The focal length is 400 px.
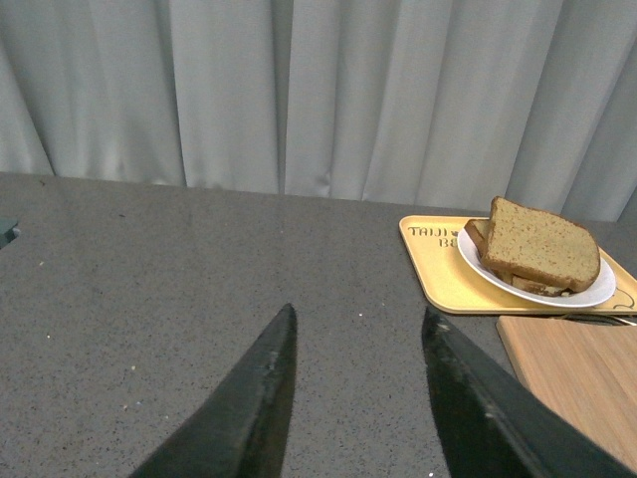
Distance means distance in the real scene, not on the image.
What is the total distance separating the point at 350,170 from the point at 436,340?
0.644 metres

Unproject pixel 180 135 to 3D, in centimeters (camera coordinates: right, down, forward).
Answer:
(-24.5, -19.4, 70.7)

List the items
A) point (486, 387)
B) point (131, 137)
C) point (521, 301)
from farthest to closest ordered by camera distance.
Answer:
1. point (131, 137)
2. point (521, 301)
3. point (486, 387)

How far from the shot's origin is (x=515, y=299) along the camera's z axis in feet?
1.708

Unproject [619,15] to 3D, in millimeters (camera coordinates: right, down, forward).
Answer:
(424, -323, 556)

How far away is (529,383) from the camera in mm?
390

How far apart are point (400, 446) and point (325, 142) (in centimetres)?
48.9

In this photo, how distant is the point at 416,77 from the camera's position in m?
0.603

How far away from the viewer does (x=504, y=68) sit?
597 mm

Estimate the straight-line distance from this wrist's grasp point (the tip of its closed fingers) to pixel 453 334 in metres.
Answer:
0.025

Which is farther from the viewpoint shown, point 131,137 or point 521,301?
point 131,137

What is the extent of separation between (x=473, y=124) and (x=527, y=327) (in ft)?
1.147

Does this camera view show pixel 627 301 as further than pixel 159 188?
No

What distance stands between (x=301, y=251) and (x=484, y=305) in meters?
0.261

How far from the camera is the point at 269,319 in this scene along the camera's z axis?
46.3cm

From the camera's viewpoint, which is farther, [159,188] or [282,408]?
[159,188]

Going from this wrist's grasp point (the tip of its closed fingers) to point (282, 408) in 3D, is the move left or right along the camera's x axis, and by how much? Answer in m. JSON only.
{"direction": "left", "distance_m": 0.017}

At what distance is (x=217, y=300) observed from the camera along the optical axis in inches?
19.15

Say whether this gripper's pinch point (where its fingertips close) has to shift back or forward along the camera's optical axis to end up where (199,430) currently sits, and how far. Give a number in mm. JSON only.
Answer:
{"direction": "back", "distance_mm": 41}

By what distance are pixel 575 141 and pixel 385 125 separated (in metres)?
0.319

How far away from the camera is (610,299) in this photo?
541 mm

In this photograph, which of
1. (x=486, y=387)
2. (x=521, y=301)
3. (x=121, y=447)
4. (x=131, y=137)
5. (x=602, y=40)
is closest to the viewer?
(x=486, y=387)

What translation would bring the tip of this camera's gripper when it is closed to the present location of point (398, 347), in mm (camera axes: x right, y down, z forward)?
(78, 94, 335)

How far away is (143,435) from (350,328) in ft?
0.761

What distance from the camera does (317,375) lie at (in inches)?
15.50

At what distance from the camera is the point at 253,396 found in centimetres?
6.7

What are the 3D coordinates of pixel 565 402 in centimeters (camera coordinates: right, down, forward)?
(23.6, 15.0, 37.5)
